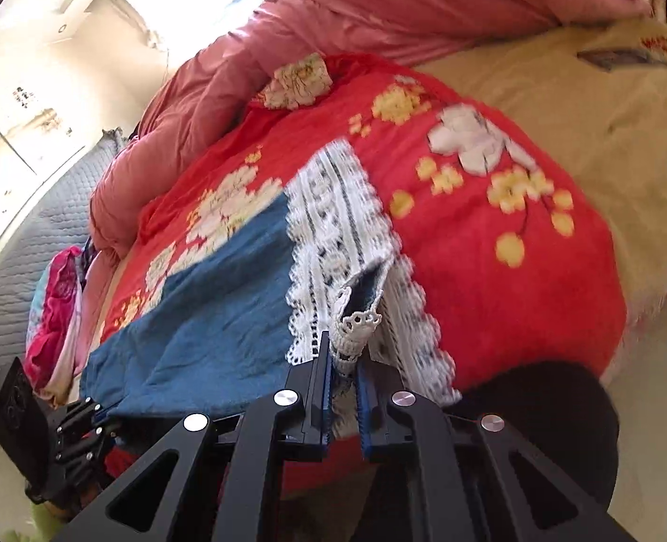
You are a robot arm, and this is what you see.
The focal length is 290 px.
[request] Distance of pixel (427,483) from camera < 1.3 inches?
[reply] No
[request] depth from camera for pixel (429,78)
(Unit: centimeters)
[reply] Around 30.3 centimeters
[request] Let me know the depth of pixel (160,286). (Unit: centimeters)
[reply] Around 43.5 centimeters
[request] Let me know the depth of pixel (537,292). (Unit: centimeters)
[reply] Around 11.4 centimeters
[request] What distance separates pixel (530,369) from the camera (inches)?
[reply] Around 4.3 inches
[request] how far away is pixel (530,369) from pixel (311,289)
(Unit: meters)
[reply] Around 0.128 meters
